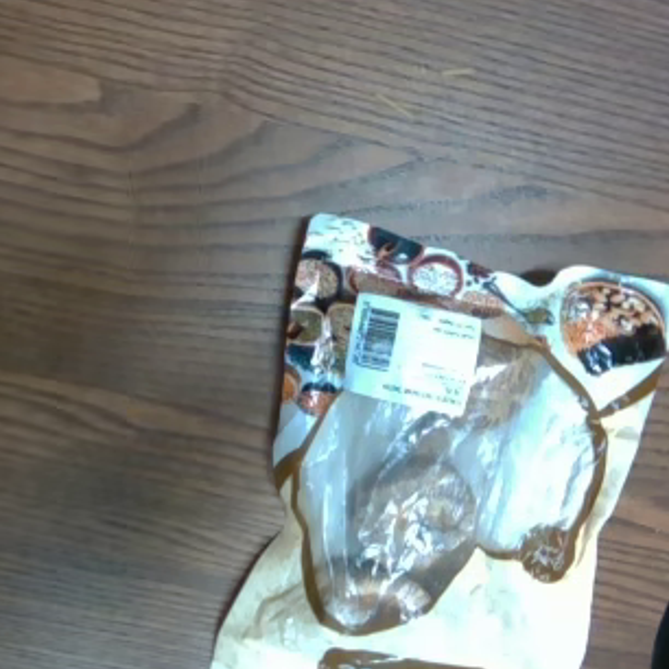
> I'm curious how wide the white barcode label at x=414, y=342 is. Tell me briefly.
Maybe 0.050 m.
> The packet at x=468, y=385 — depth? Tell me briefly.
Estimated at 0.283 m.
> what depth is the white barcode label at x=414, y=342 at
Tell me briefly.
Depth: 0.283 m.
